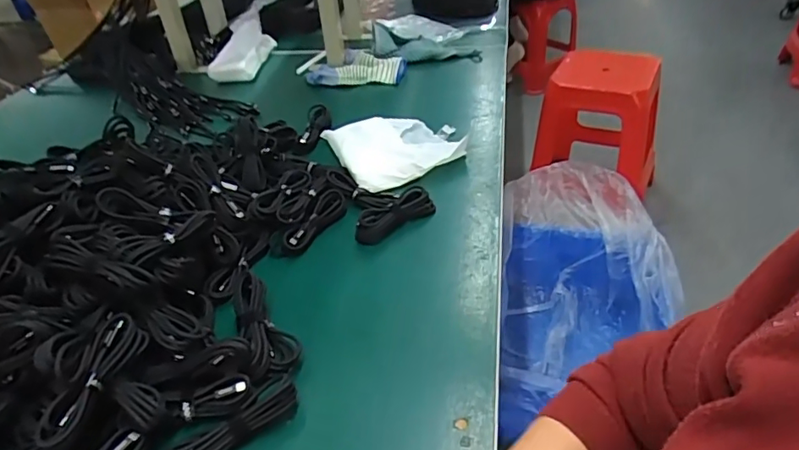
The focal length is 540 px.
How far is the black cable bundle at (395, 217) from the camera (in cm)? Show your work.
Edges: (355, 235), (429, 195)
True span ≈ 10.5 cm
Span in the image = √((429 - 355)² + (235 - 195)²) = 84 px
Depth = focal length · true span / span in the image = 540 · 10.5 / 84 = 67.5 cm
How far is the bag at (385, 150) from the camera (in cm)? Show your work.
Edges: (345, 168), (466, 135)
True span ≈ 19.0 cm
Span in the image = √((466 - 345)² + (168 - 135)²) = 125 px
Depth = focal length · true span / span in the image = 540 · 19.0 / 125 = 82.1 cm
